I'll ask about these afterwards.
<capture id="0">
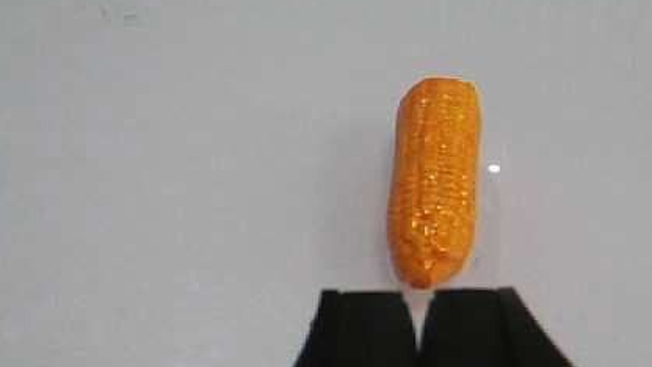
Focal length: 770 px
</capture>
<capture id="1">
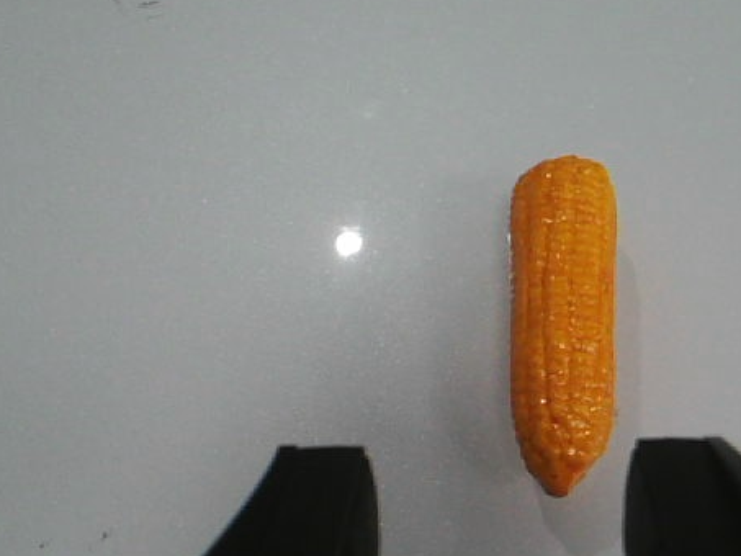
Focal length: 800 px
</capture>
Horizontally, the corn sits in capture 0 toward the right.
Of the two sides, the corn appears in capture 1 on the right.
